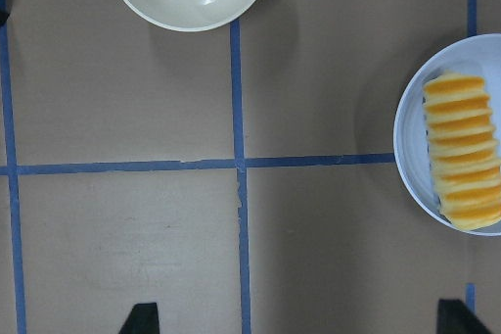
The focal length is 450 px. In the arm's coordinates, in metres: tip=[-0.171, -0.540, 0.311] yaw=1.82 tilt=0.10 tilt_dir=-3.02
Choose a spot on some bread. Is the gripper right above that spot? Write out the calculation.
Bread: pixel (469, 180)
Where the gripper would land: (271, 197)
Gap right in the picture ≈ 0.185 m
Gap up in the picture ≈ 0.019 m
Picture right, in the arm's axes = (cos(yaw), sin(yaw)) = (cos(1.82), sin(1.82)) = (-0.247, 0.969)
Picture up, in the arm's axes = (-sin(yaw), cos(yaw)) = (-0.969, -0.247)
Move = gap right × picture right + gap up × picture up = 0.185 × (-0.247, 0.969) + 0.019 × (-0.969, -0.247) = (-0.064, 0.175) m
Target = tip + move = (-0.171, -0.540) + (-0.064, 0.175) = (-0.235, -0.365) m
Length of the move = √((-0.064)² + 0.175²) = 0.186 m
Lined up (within 0.02 m)? 0.186 ≥ 0.02, so no
